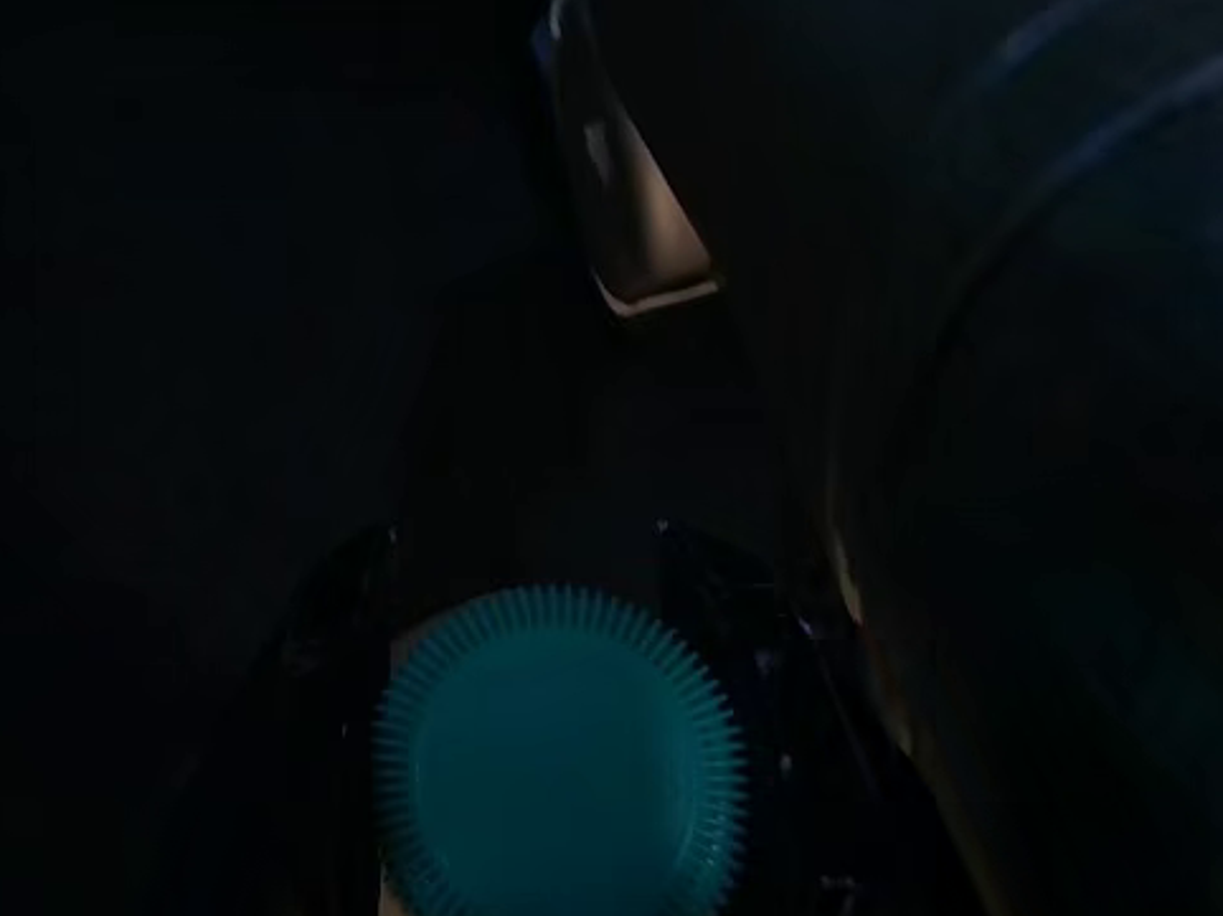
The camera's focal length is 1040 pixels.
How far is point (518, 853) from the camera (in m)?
0.078
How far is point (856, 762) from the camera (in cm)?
7.5
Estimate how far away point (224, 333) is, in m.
0.579
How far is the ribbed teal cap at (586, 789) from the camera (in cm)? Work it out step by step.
Real span: about 2.8 cm
Endpoints: (376, 789), (742, 789)
Span in pixels = 742 - 376 = 366 px
Distance = focal length * real span / span in pixels = 1040 * 2.8 / 366 = 8.0 cm
